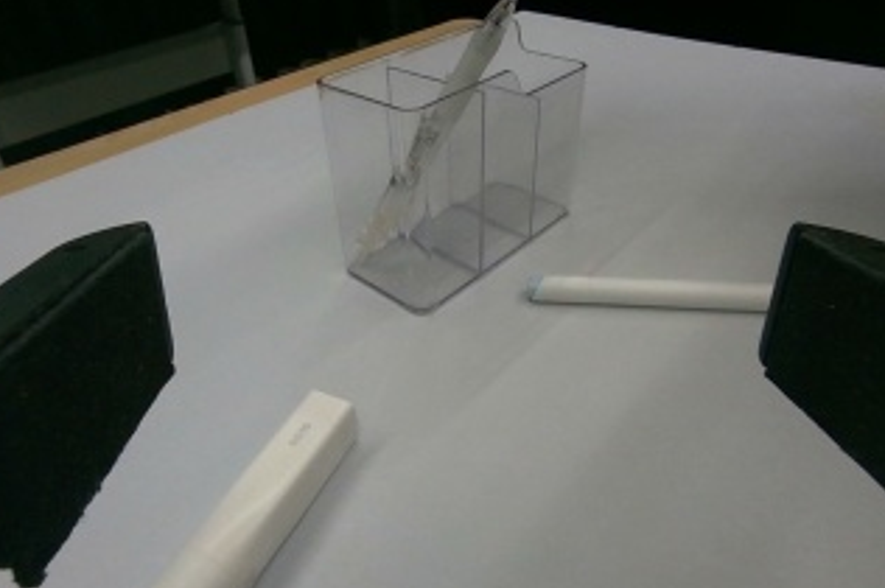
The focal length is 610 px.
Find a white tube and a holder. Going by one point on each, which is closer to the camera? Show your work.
White tube: at (208, 581), depth ≈ 16.9 cm
Holder: at (497, 183), depth ≈ 28.6 cm
Depths: 16.9 < 28.6
Answer: white tube
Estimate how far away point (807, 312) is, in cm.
7.7
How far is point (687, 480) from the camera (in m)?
0.211
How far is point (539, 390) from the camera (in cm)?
24.8
